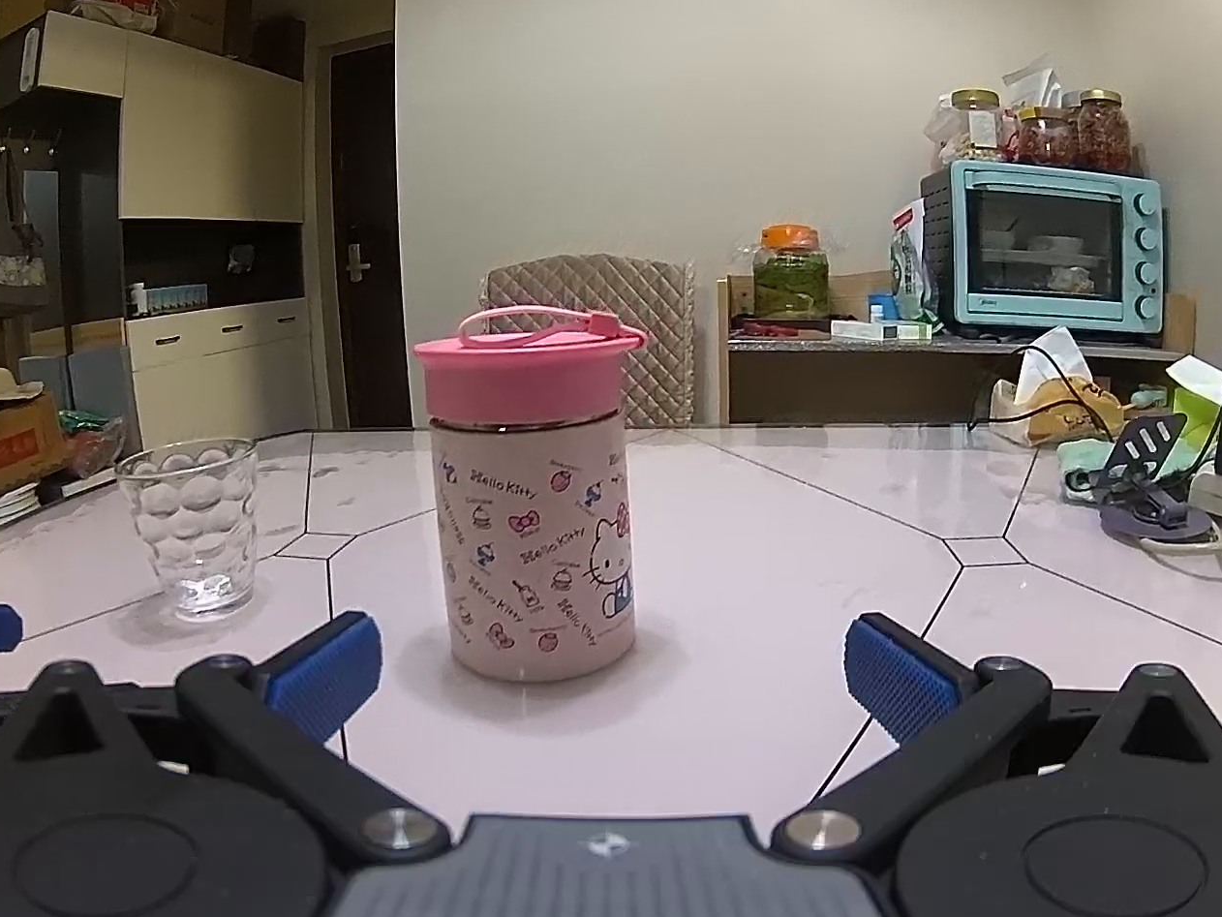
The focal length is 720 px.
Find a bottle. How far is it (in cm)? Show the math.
Location: (538, 508)
Edge pixels: (435, 494), (627, 494)
Span in the image = 627 - 435 = 192 px
Real span ~ 8.1 cm
Depth = focal length * real span / span in the image = 720 * 8.1 / 192 = 30.4 cm
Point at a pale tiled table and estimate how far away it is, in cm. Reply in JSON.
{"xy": [803, 533], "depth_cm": 45.8}
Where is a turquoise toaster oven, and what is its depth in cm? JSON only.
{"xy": [1050, 247], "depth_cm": 111.3}
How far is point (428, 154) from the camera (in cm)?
154.0
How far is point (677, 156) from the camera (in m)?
1.43
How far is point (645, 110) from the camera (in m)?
1.42
